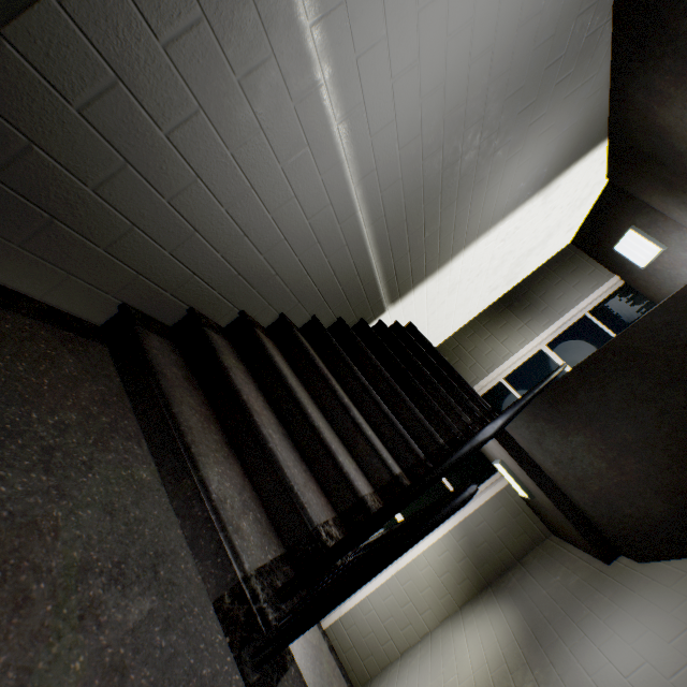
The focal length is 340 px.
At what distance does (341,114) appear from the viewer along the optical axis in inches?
63.4

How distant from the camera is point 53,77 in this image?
0.99 meters

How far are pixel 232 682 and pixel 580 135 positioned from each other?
4.44m

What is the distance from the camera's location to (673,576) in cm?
250

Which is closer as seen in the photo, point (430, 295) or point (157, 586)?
point (157, 586)

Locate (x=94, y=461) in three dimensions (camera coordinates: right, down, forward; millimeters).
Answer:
(-821, 388, 1135)

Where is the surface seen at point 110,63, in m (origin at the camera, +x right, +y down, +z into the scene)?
(-0.71, -0.85, 1.04)

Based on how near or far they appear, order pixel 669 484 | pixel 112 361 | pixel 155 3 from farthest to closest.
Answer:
pixel 669 484 → pixel 112 361 → pixel 155 3

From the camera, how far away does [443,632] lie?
4285mm

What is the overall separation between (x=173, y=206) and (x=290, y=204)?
1.94 ft

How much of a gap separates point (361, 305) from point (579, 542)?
3.37 m

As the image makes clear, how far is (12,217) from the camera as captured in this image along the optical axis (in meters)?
1.18

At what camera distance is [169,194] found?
1424 millimetres

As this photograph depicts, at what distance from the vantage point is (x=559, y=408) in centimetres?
296

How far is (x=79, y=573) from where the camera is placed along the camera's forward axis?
867mm

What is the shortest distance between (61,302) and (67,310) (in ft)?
0.18

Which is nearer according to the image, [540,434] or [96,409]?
[96,409]

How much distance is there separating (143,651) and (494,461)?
454cm

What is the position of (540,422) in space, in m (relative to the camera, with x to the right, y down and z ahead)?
(1.82, 0.73, 3.17)

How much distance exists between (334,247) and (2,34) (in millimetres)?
1643

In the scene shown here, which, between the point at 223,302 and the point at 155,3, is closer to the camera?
the point at 155,3

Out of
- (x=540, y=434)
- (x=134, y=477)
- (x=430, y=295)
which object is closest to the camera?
(x=134, y=477)

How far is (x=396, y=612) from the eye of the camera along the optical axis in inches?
187
